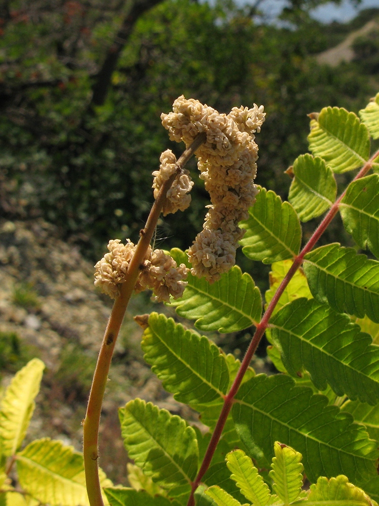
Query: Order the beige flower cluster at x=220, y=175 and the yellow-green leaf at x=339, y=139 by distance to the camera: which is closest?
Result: The beige flower cluster
